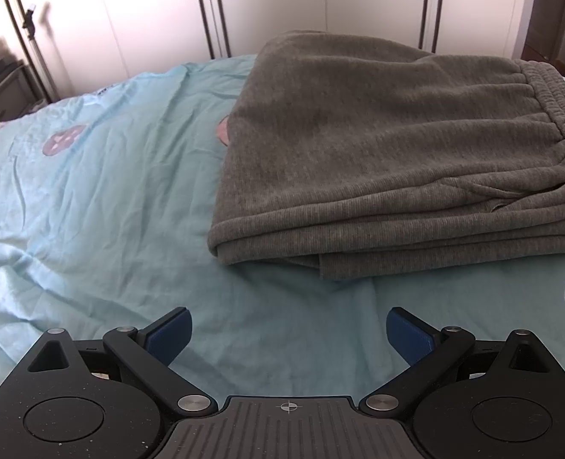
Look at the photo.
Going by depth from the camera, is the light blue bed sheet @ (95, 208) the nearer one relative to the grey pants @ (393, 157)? No
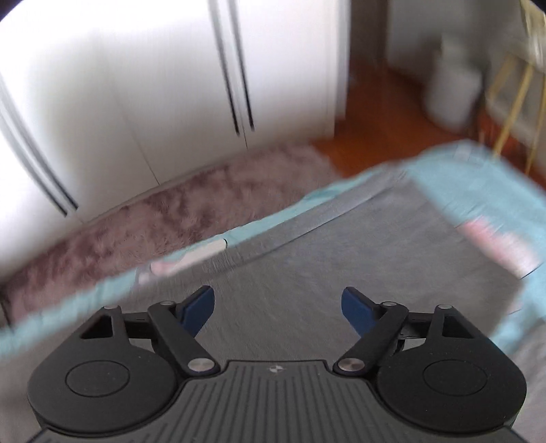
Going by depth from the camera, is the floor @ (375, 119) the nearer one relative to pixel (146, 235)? No
